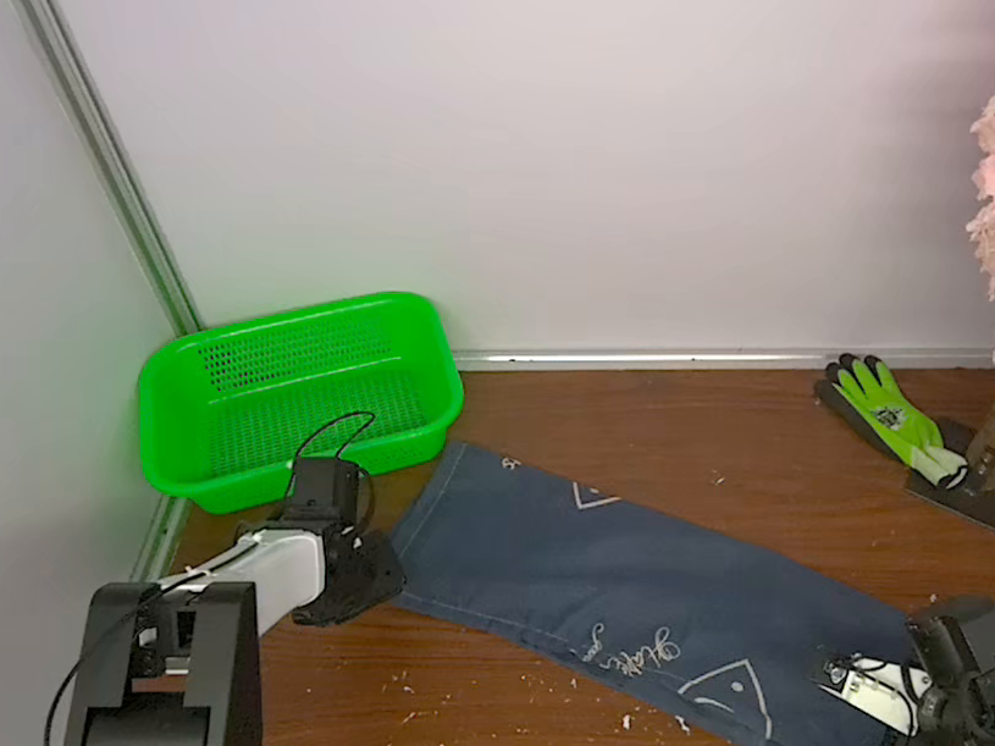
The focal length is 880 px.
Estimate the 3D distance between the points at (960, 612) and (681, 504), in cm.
47.6
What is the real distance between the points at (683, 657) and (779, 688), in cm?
10.3
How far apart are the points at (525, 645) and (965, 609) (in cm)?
47.7
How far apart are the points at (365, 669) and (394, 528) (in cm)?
17.8
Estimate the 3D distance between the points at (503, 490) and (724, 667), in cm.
34.7
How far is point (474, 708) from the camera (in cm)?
92.1
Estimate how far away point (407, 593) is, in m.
0.995
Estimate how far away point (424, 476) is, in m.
1.096
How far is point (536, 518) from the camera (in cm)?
108.6
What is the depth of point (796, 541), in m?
1.048
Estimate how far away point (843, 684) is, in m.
0.727
